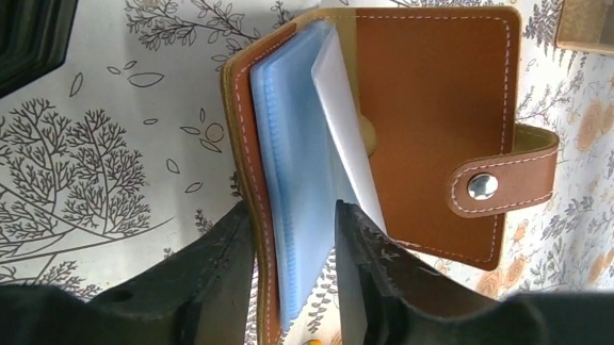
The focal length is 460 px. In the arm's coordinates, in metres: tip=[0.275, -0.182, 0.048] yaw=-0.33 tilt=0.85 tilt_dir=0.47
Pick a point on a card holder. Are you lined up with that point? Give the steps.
Card holder: pixel (463, 45)
Where the gripper would land if lowered straight down: (297, 213)
Gap right in the image ≈ 0.063 m
Gap up in the image ≈ 0.052 m
Image right, in the arm's axes = (cos(yaw), sin(yaw)) = (cos(-0.33), sin(-0.33)) = (0.946, -0.324)
Image up, in the arm's axes = (-sin(yaw), cos(yaw)) = (0.324, 0.946)
Move = gap right × image right + gap up × image up = 0.063 × (0.946, -0.324) + 0.052 × (0.324, 0.946) = (0.076, 0.029) m
Target = tip + move = (0.275, -0.182) + (0.076, 0.029) = (0.351, -0.153) m
Distance to move = √(0.076² + 0.029²) = 0.081 m
Lined up (within 0.02 m)? 0.081 ≥ 0.02, so no
